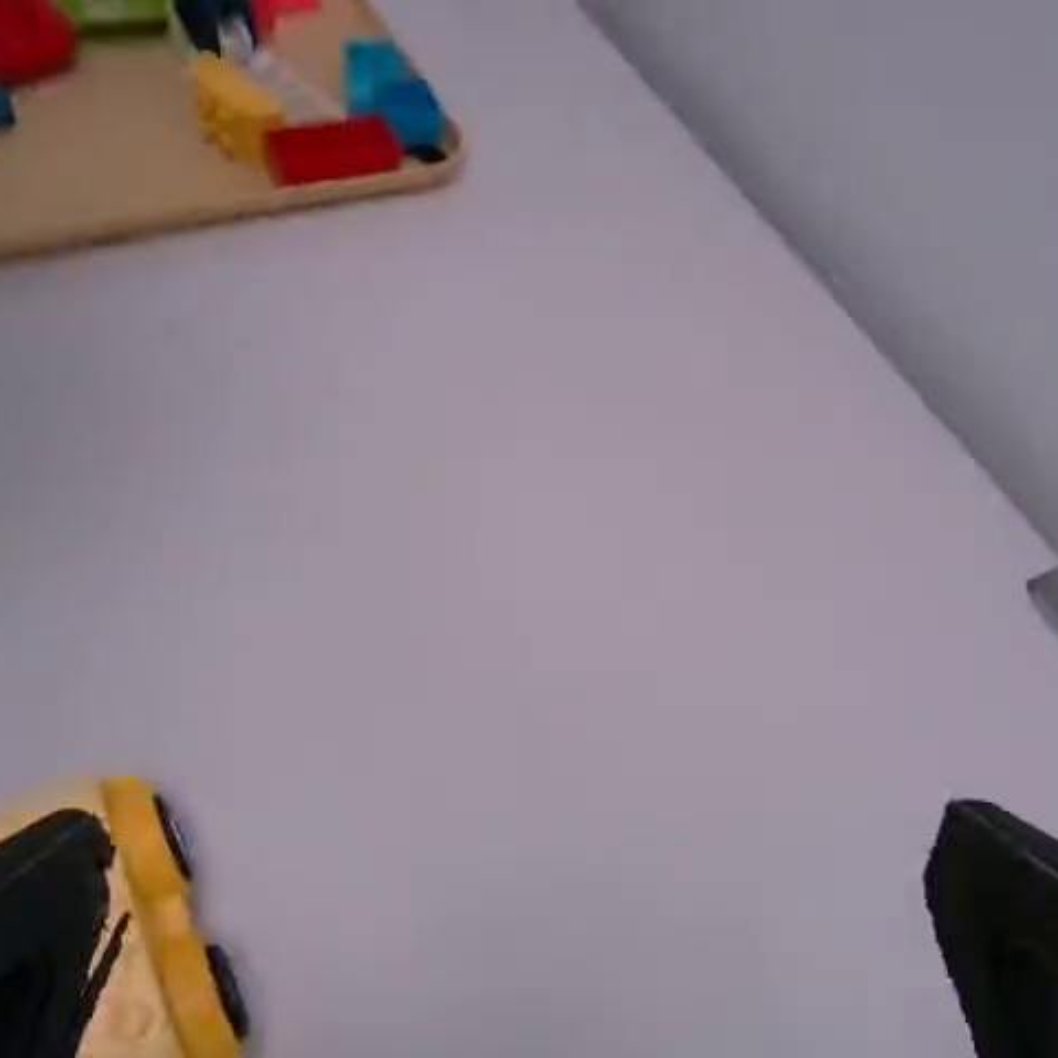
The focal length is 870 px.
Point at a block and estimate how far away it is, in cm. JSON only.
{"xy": [362, 144], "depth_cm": 45.2}
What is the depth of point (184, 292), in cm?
40.4
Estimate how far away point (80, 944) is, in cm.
8.9
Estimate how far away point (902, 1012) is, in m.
0.275
